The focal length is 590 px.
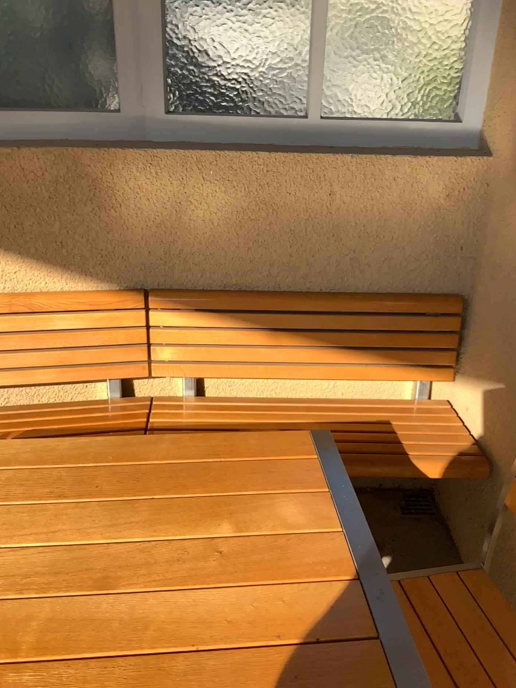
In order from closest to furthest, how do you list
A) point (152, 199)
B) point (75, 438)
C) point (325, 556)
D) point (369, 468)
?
point (325, 556) < point (75, 438) < point (369, 468) < point (152, 199)

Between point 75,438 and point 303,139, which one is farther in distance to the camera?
point 303,139

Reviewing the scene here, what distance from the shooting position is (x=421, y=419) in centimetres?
201

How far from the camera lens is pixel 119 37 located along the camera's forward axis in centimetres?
181

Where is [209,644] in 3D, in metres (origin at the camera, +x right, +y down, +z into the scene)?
(-0.07, 0.43, 0.85)

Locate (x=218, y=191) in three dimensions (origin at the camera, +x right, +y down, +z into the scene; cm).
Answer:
(-13, -49, 187)

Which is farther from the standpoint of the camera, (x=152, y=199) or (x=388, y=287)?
(x=388, y=287)

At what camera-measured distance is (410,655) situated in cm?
86

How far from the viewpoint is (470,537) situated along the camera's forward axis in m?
1.91

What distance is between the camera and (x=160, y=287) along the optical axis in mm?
1999

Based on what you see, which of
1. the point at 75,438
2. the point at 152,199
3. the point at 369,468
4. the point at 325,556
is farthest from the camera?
the point at 152,199

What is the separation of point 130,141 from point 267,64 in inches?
20.1

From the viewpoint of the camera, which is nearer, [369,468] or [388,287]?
[369,468]

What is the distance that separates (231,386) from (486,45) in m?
1.38

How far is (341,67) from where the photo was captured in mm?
1898

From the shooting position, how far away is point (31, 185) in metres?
1.82

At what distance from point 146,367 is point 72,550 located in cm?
105

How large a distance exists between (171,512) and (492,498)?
1.09 meters

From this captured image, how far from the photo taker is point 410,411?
6.73 feet

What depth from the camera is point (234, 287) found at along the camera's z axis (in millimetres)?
2011

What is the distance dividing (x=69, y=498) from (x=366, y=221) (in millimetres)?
1281

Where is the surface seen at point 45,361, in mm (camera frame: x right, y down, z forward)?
(-709, 59, 1960)

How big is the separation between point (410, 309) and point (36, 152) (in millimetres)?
1294
